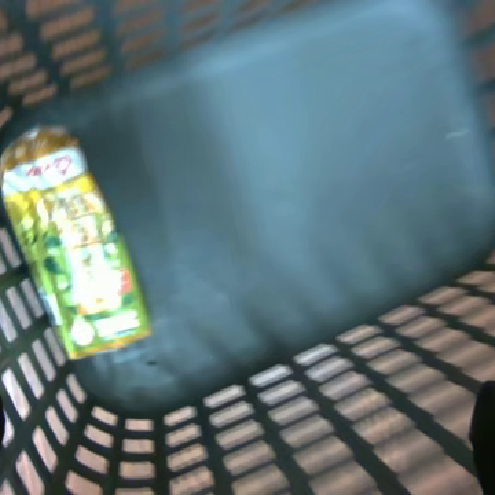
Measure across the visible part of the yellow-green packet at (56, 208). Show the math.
True span: about 15.5 cm
Edge pixels: (26, 133), (114, 347)
Apparent span = sqrt((114 - 26)^2 + (347 - 133)^2) = 231 px
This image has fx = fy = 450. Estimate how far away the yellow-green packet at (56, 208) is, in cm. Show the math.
Distance = focal length * true span / apparent span = 450 * 15.5 / 231 = 30.2 cm
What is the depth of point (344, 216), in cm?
34.3
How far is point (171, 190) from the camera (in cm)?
31.9
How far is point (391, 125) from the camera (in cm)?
34.1
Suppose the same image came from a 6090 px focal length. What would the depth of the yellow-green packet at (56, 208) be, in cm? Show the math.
Distance = focal length * true span / apparent span = 6090 * 15.5 / 231 = 408.6 cm
